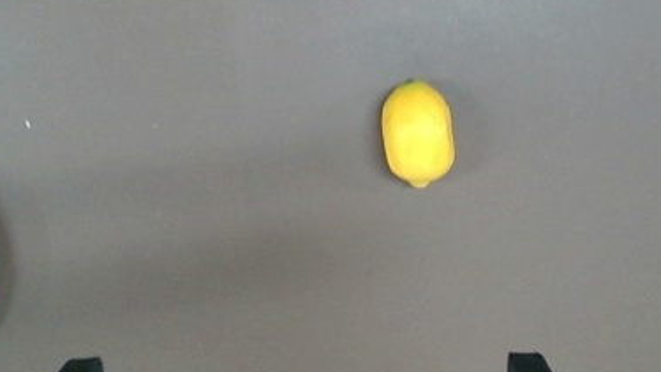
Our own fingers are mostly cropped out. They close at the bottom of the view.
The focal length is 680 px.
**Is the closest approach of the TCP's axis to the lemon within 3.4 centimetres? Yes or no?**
no

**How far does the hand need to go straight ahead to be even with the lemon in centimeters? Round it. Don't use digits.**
forty centimetres

